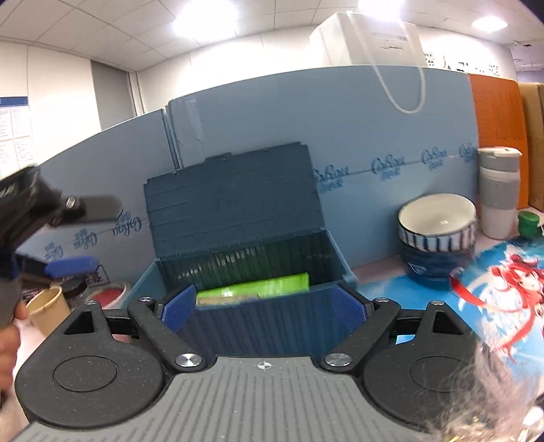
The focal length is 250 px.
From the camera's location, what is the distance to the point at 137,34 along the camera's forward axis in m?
2.100

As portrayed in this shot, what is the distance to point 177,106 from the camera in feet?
0.851

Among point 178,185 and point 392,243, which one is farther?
point 392,243

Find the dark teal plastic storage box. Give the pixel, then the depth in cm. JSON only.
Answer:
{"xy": [258, 326], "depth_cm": 18.9}

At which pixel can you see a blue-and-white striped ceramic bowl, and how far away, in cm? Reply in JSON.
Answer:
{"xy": [437, 226], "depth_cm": 24.4}

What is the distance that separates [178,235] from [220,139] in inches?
4.78

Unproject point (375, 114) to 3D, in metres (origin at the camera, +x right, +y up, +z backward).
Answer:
(0.140, 0.140, -0.274)

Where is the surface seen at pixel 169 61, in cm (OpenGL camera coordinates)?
(-148.0, 261.9, -320.3)

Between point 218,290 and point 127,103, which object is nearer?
point 218,290

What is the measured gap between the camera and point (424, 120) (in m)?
0.277

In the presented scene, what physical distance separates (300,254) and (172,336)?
224mm

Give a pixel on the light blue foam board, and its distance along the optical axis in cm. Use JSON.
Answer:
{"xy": [374, 136], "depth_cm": 28.3}

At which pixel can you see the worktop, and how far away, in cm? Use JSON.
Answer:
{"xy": [377, 269], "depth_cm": 32.8}

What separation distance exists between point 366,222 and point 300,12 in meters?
3.654

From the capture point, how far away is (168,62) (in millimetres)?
3216

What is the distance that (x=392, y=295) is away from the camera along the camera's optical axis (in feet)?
0.881

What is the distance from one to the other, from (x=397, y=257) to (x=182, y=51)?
4.136 m

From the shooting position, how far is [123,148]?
28.8 centimetres

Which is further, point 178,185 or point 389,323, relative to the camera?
point 178,185

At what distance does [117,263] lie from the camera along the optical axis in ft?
1.123

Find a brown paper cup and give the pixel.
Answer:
(49, 309)

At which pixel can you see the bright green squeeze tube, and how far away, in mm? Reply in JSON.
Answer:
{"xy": [258, 287], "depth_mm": 266}

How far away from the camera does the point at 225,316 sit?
186 millimetres
